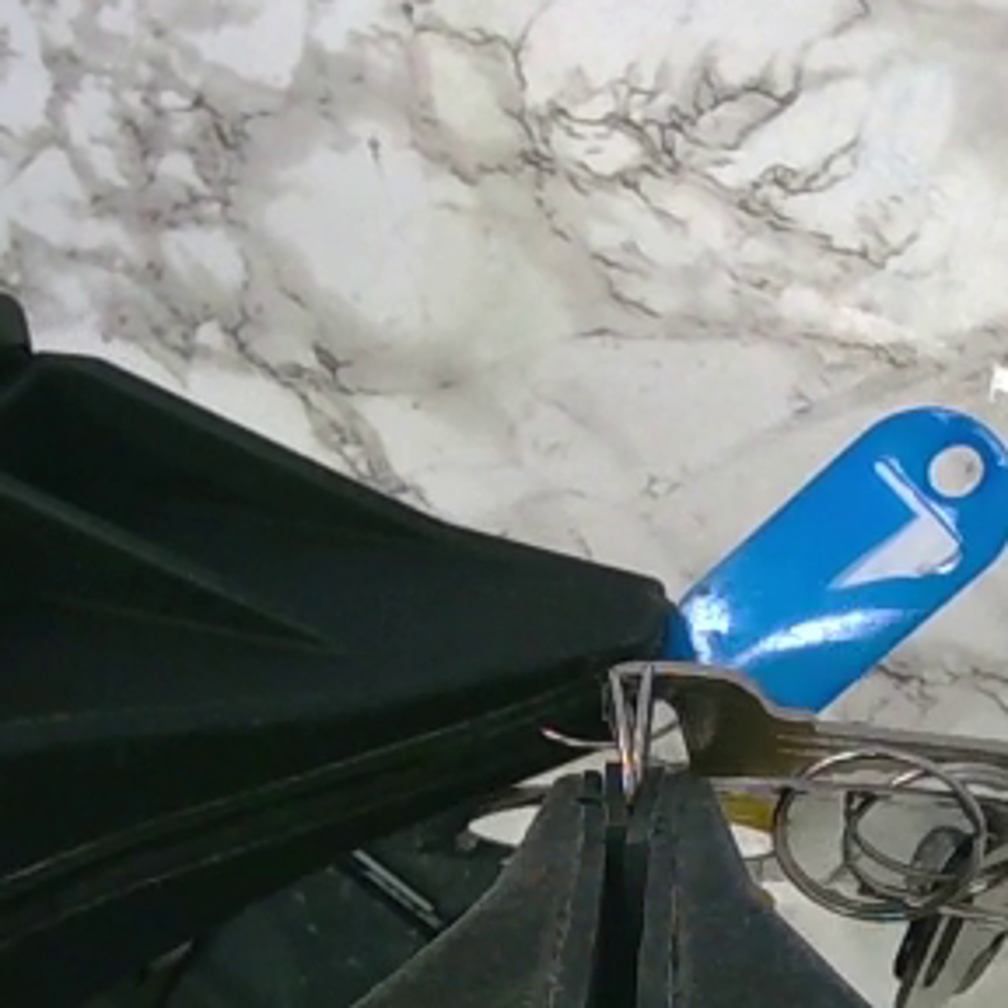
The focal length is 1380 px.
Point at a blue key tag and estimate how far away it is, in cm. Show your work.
Location: (915, 509)
Opposite edges: (739, 666), (997, 435)
Span in the image = sqrt((997 - 739)**2 + (666 - 435)**2) = 346 px
Physical span ~ 4.0 cm
Distance from the camera = focal length * physical span / span in the image = 1380 * 4.0 / 346 = 16.0 cm
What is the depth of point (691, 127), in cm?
38.0
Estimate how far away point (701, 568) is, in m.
0.367
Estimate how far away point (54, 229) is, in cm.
49.7
